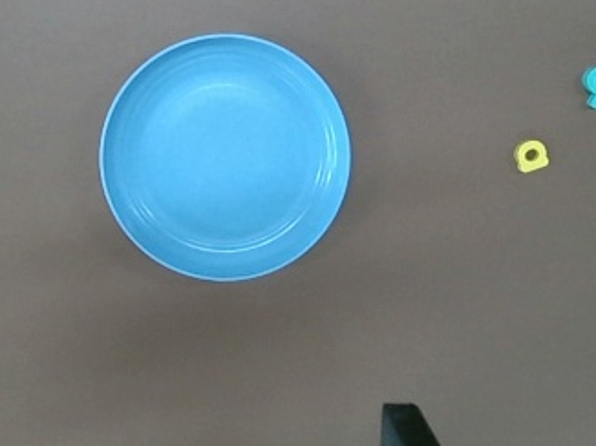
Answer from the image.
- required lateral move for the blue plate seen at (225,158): right
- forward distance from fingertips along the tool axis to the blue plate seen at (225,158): 41.4 centimeters
